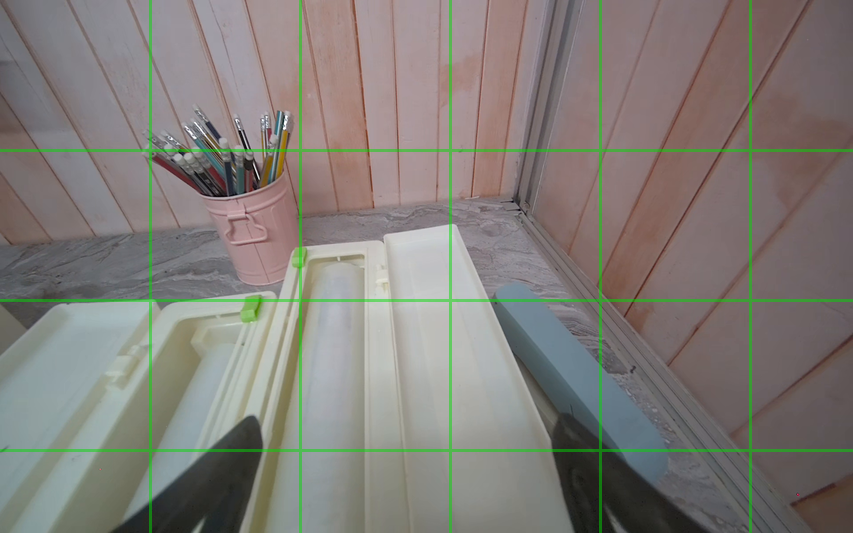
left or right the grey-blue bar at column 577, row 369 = right
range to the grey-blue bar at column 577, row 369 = 21.7 centimeters
